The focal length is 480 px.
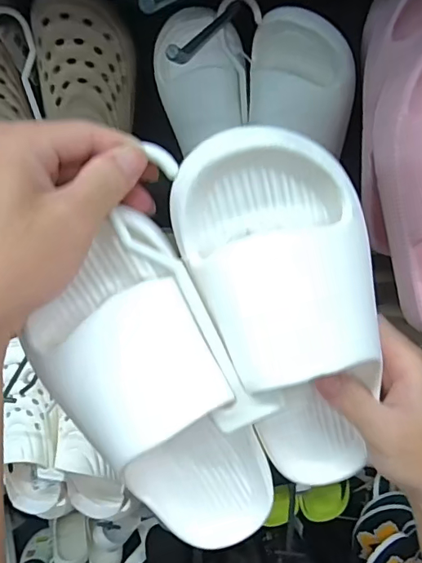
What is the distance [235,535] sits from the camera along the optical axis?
32.1 centimetres

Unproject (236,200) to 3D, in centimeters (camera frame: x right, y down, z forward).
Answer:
(1.4, -4.4, 26.4)

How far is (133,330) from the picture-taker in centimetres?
26.1

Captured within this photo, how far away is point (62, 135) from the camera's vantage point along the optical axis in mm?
237

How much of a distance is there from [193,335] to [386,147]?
0.219 m

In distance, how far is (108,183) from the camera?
238mm

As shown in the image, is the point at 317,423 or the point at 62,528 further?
the point at 62,528

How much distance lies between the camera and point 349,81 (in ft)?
1.612

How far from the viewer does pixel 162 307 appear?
0.857ft

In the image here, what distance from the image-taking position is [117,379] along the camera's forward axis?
10.22 inches

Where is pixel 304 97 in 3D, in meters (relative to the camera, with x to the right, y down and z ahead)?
(0.094, -0.184, 0.495)

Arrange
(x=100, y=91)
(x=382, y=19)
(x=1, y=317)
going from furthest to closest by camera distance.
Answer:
(x=100, y=91) → (x=382, y=19) → (x=1, y=317)

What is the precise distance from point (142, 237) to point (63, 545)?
4.693 ft

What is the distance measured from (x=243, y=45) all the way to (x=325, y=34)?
0.090 metres

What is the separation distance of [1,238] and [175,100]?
41.4 cm

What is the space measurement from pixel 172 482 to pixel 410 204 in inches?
10.32

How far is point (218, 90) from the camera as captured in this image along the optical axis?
0.542 metres

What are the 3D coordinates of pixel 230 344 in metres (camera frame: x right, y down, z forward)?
(0.011, 0.035, 0.259)

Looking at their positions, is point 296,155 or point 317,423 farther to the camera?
point 317,423

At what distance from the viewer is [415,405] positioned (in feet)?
0.968

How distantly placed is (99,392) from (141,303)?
53mm

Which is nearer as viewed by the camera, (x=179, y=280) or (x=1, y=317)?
(x=1, y=317)

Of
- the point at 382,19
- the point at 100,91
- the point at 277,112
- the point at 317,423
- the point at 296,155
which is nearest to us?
the point at 296,155
